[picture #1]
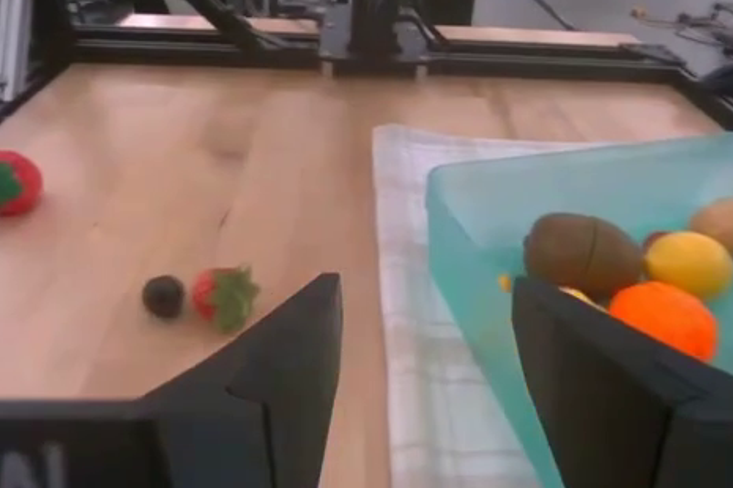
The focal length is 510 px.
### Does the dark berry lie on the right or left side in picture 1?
Left.

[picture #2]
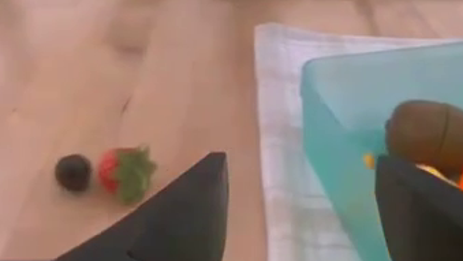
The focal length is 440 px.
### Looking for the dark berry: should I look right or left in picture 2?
Left.

